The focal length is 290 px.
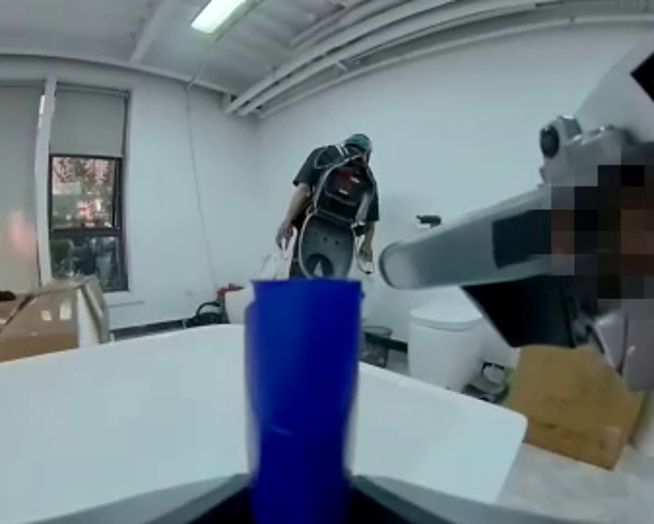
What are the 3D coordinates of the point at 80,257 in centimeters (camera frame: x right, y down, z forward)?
(-238.8, -16.4, 236.7)

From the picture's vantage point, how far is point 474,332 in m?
1.527

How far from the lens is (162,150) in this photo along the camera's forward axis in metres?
2.862

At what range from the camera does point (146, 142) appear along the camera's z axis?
2744 mm

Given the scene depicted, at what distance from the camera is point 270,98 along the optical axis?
3004mm

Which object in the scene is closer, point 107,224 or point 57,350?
point 57,350

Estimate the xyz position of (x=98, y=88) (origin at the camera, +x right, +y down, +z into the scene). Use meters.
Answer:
(-2.192, -1.872, 2.363)

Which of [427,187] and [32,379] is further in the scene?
[427,187]

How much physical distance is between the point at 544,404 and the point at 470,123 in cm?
189.6

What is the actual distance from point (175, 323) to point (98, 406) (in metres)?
2.793

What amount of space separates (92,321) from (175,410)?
3.479 feet

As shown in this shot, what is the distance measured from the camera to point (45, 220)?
2024mm

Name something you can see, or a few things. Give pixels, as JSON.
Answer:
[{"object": "bottle", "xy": [305, 457]}]

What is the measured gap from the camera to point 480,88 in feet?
6.448

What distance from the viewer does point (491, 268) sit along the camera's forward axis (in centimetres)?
11.2

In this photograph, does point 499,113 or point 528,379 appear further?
point 499,113

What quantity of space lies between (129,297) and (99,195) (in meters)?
1.090

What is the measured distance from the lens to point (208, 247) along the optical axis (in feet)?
10.621
